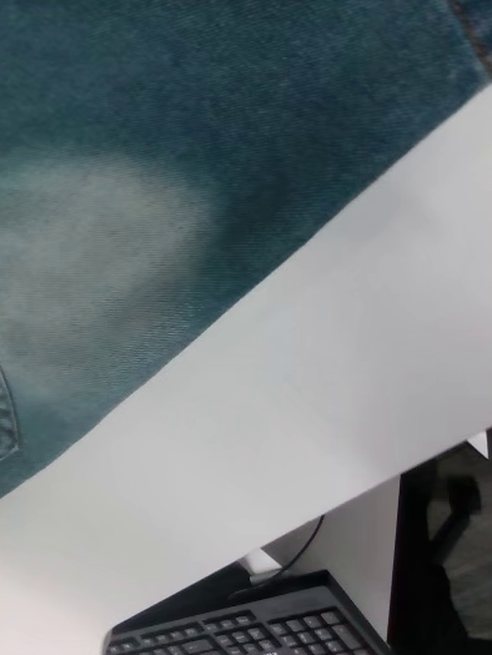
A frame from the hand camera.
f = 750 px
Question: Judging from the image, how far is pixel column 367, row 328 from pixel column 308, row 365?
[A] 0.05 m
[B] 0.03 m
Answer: B

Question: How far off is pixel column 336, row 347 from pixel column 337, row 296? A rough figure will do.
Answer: 0.02 m

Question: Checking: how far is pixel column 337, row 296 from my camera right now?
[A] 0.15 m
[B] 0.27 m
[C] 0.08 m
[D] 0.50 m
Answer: B

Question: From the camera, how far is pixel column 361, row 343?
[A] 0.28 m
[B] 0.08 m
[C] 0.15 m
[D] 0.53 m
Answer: A

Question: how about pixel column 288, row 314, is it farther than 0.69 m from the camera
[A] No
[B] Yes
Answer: A

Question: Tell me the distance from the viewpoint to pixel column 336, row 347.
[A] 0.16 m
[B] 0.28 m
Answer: B

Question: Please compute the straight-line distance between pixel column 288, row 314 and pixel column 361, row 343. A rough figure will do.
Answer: 0.03 m

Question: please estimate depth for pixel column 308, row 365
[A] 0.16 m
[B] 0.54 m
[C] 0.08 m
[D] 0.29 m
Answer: D

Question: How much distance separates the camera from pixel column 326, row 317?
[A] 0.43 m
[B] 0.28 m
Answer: B

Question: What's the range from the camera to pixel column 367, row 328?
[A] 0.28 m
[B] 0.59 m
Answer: A

